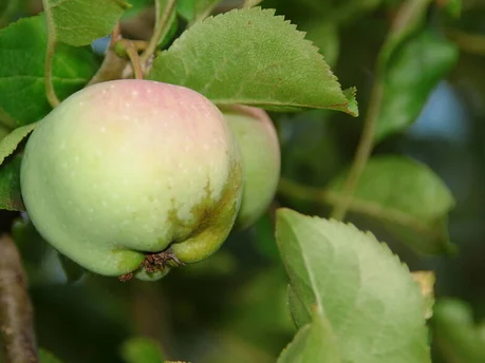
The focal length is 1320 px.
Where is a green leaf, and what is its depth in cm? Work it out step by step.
Position in the image: (252, 63)
Opposite edges: (169, 49), (353, 101)
Size in pixels = √((353 − 169)² + (101 − 49)²) = 191 px
Physical size ≈ 5.9 cm
Distance = focal length × physical size / size in pixels = 1320 × 5.9 / 191 = 40.8 cm
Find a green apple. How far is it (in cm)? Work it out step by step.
Position in the image: (132, 178)
Opposite edges: (20, 178), (242, 176)
Size in pixels = √((242 − 20)² + (178 − 176)²) = 222 px
Physical size ≈ 6.6 cm
Distance = focal length × physical size / size in pixels = 1320 × 6.6 / 222 = 39.2 cm
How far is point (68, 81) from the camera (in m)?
0.441
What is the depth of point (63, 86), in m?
0.441
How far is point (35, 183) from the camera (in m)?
0.401
